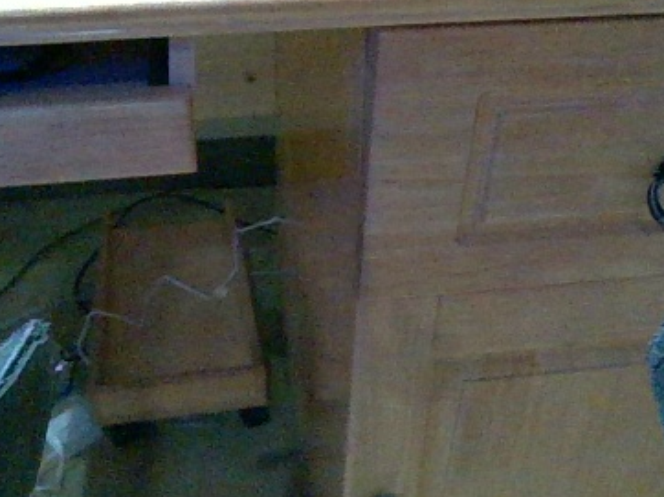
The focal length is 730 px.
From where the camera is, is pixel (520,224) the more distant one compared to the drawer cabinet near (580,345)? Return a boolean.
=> False
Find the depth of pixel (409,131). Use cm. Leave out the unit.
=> 43.0
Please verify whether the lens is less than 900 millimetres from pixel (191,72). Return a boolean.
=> True
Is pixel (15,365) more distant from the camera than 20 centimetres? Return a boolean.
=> False
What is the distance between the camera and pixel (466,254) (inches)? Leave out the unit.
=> 19.6
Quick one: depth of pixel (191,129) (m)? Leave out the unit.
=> 0.401
